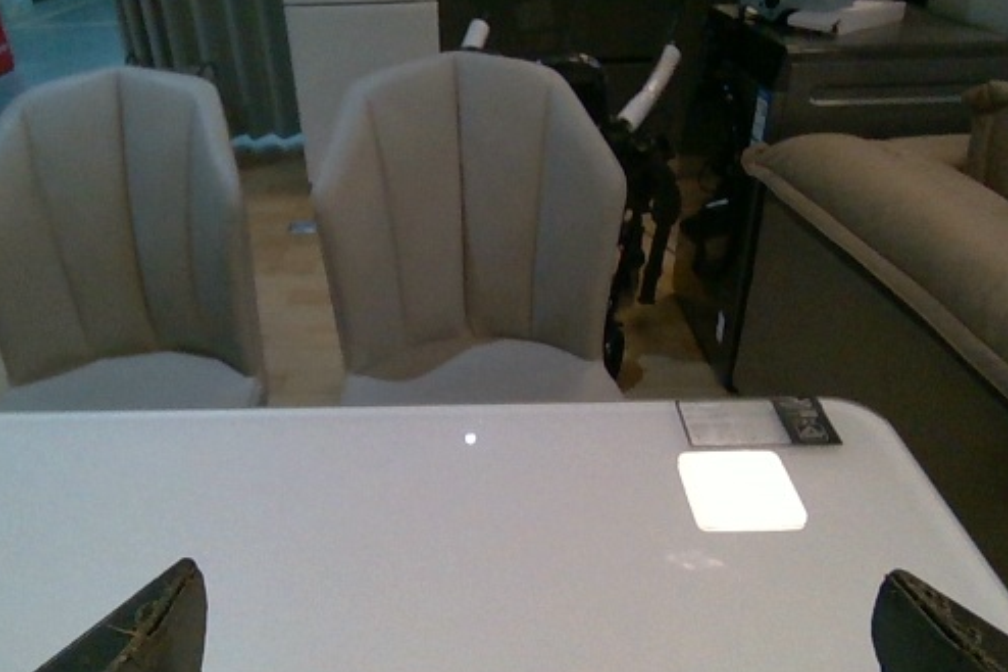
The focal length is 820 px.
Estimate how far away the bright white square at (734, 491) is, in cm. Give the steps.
Real size ~ 9.4 cm
Opposite edges: (686, 491), (796, 491)
Apparent size = 796 - 686 = 110 px
Distance from the camera = focal length * real size / apparent size = 820 * 9.4 / 110 = 70.1 cm
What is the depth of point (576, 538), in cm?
64.2
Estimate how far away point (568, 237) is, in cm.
112.9
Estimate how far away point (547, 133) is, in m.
1.089
